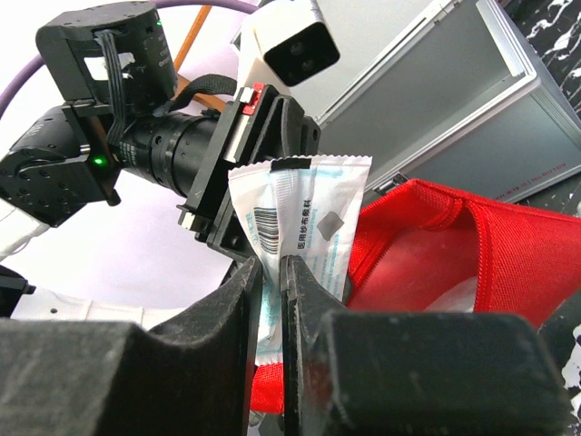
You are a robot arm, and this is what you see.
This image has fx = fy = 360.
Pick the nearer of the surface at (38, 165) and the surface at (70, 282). the surface at (38, 165)
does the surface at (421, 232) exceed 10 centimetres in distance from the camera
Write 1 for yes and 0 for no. 1
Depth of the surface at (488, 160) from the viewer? ~28.2 centimetres
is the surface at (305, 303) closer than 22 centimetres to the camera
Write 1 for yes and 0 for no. 1
